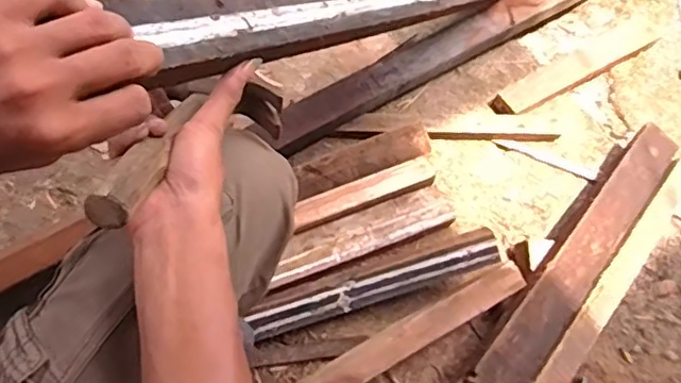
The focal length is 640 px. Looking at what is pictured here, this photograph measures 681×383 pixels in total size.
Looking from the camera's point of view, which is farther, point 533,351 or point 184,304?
point 533,351

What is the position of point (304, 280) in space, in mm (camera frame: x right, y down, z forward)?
(-53, 123, 892)

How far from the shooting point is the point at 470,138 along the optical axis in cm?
104.3

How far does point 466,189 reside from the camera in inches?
40.43

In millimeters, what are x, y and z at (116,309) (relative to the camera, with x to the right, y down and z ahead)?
(-159, 82, 439)

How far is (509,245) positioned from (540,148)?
184 millimetres

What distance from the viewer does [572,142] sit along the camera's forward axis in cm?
108.4

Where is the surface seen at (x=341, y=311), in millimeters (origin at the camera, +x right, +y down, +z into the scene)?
(-2, 164, 888)

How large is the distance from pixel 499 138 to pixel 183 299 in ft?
2.534

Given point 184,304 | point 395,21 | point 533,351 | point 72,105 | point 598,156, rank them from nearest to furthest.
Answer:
point 72,105 < point 184,304 < point 395,21 < point 533,351 < point 598,156

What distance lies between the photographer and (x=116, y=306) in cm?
43.9

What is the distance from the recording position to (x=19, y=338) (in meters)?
0.448

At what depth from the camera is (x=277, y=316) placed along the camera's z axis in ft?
2.890

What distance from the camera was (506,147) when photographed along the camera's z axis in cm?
106.8

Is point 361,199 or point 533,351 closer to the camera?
point 533,351

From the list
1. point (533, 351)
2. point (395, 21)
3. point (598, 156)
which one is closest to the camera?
point (395, 21)

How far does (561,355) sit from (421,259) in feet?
0.688

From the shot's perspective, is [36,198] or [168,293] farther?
[36,198]

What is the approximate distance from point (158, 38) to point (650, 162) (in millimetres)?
862

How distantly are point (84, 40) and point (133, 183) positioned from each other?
11.0 centimetres

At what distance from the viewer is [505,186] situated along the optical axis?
41.10 inches

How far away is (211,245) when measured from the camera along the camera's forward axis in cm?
39.8

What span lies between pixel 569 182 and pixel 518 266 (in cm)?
20.1
